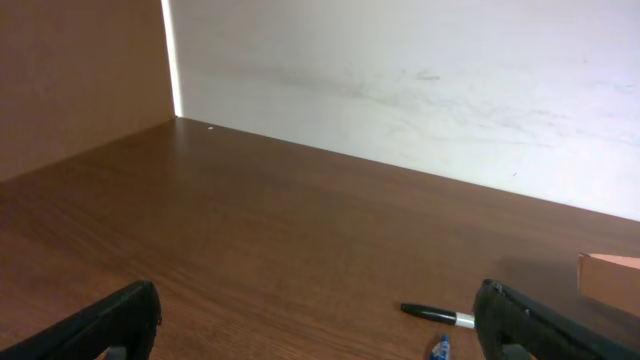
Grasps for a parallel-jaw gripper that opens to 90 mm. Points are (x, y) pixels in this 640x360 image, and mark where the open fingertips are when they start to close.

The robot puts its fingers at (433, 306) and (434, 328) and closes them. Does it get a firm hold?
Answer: Yes

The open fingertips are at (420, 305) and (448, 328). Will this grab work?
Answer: No

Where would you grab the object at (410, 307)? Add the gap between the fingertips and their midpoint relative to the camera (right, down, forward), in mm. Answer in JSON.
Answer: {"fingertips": [[433, 304], [434, 330]], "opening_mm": 33, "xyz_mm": [110, 133, 315]}

